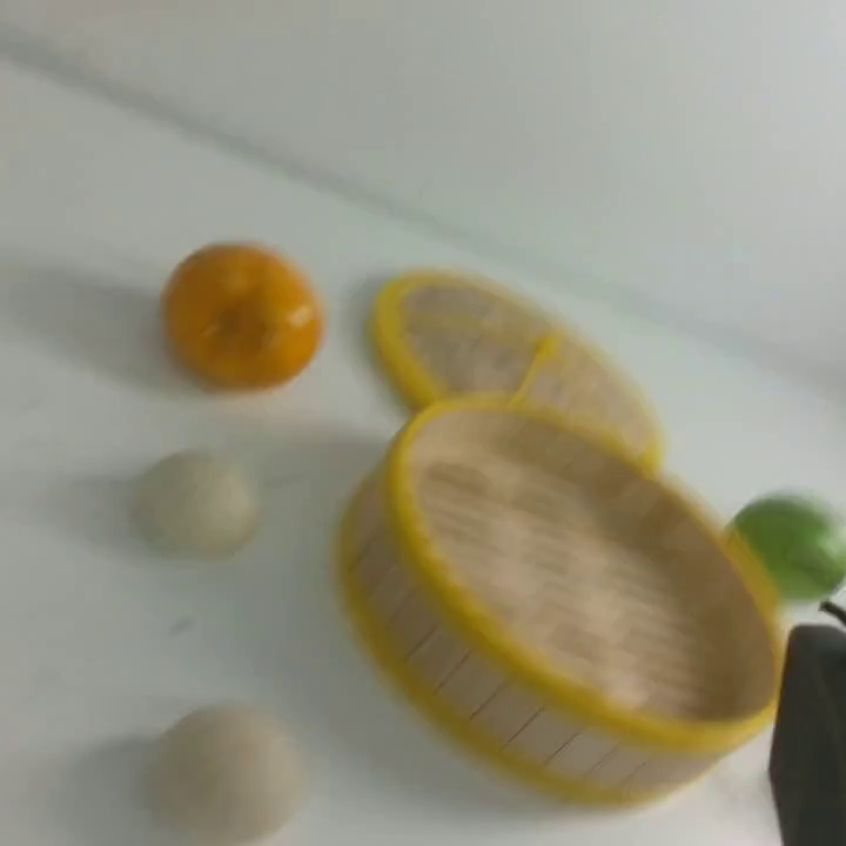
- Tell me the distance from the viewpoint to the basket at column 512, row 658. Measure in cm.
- 40.5 centimetres
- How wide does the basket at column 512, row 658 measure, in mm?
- 191 millimetres
